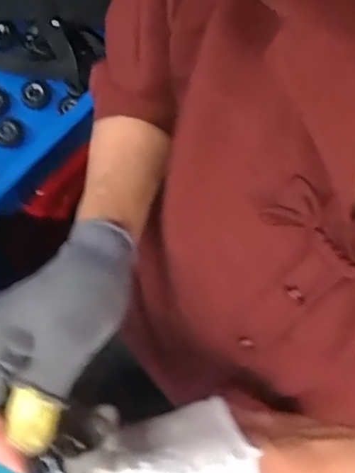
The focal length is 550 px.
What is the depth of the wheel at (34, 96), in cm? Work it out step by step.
Opposite edges: (21, 94), (51, 94)
Physical size: about 3.9 cm
Size in the image = 51 - 21 = 30 px
Distance from the camera = focal length * physical size / size in the image = 550 * 3.9 / 30 = 71.5 cm
